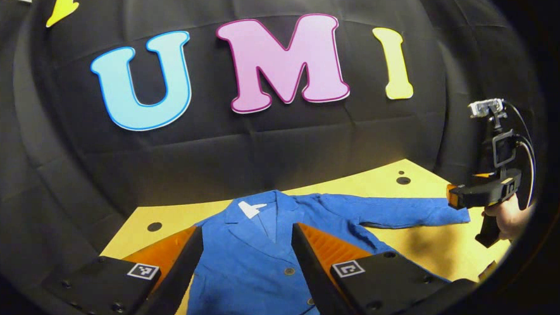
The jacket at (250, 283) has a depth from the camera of thirty-one centimetres.
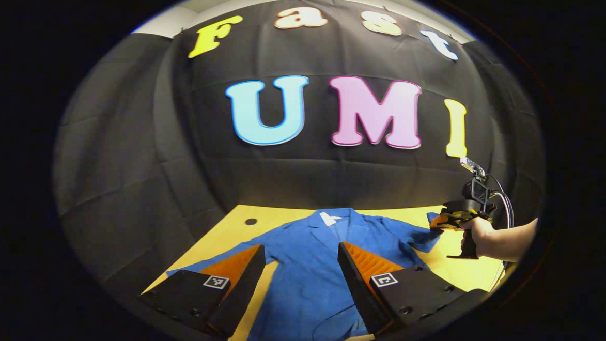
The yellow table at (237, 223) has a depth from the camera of sixty-two centimetres.
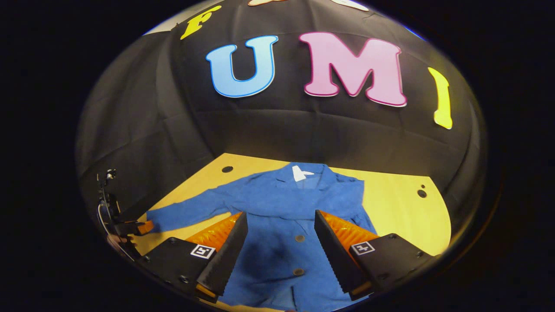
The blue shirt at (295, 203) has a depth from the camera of thirty-eight centimetres.
